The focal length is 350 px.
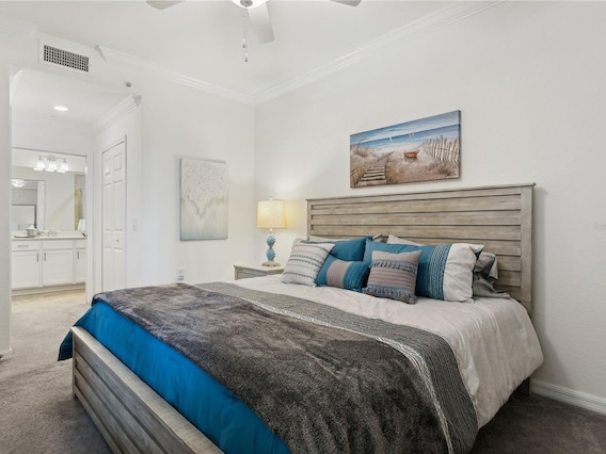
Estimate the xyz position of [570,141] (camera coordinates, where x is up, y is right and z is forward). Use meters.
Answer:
(0.54, 1.67, 2.26)

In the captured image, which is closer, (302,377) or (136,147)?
(302,377)

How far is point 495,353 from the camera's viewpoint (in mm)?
1824

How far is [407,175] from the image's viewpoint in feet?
9.83

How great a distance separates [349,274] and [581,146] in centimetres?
165

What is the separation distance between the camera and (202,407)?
3.73ft

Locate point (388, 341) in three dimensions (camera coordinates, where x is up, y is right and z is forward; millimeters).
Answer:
(-458, 341, 1406)

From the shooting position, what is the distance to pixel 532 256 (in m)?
2.36

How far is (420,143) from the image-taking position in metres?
2.91

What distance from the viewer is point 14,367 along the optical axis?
104 inches

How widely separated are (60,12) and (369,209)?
3.00 meters

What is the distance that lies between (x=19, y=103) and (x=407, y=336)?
4996mm

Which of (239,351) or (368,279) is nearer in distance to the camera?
(239,351)

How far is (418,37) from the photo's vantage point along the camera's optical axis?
2.96m

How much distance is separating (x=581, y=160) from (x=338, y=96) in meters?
2.13

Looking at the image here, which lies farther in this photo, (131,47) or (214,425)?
(131,47)

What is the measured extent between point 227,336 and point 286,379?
1.40 ft

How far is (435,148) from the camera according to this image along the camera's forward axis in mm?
2835

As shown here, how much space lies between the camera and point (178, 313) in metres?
1.73

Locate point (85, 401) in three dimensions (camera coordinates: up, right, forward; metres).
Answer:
(-1.01, -1.26, 1.98)

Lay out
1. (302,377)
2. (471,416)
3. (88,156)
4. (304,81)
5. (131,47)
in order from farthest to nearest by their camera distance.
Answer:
(88,156) > (304,81) > (131,47) > (471,416) > (302,377)

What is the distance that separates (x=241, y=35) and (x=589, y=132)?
2714 mm

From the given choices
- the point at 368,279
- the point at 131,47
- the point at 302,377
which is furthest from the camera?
the point at 131,47
